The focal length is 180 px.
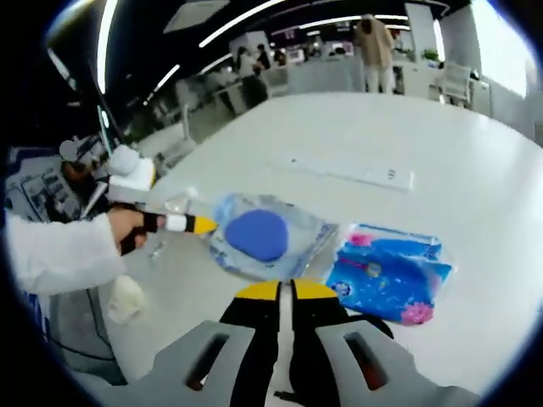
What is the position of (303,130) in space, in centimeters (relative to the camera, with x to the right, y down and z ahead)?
(6.1, -19.2, 47.8)

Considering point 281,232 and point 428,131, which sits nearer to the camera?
point 281,232

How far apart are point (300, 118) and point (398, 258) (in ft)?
1.736

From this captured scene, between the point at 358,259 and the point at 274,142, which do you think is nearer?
the point at 358,259

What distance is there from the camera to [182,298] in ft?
0.680

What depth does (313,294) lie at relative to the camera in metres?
0.085

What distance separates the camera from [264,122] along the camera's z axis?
0.628 meters

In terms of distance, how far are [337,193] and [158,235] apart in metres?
0.383

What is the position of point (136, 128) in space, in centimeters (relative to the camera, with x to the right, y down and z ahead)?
(-363.0, -175.0, 313.3)

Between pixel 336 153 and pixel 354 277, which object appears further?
pixel 336 153

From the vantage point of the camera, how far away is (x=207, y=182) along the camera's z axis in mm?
424

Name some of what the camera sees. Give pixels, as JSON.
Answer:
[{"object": "clear packet", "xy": [267, 236]}]

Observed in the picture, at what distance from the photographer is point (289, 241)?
0.225 m

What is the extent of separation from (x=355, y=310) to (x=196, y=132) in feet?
15.156

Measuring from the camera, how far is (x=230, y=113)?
4.048 m

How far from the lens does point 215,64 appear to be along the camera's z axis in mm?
3230

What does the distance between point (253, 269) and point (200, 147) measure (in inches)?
24.30

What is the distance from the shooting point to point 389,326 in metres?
0.122
